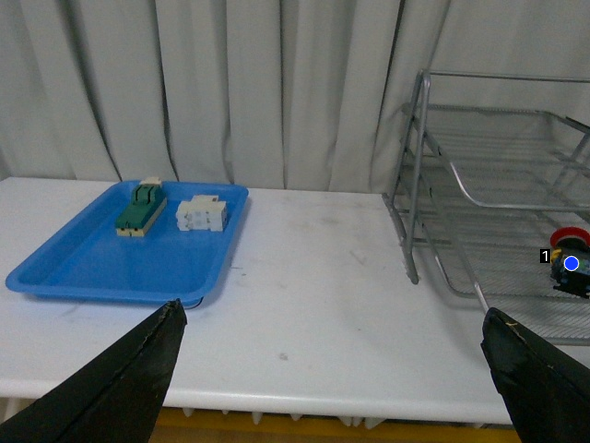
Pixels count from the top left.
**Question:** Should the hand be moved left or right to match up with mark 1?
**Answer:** To grasp mark 1, the jaws have to slide right.

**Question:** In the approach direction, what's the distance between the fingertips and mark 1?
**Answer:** Only counting the approach direction, mark 1 is forward of the fingertip plane by 22.1 cm.

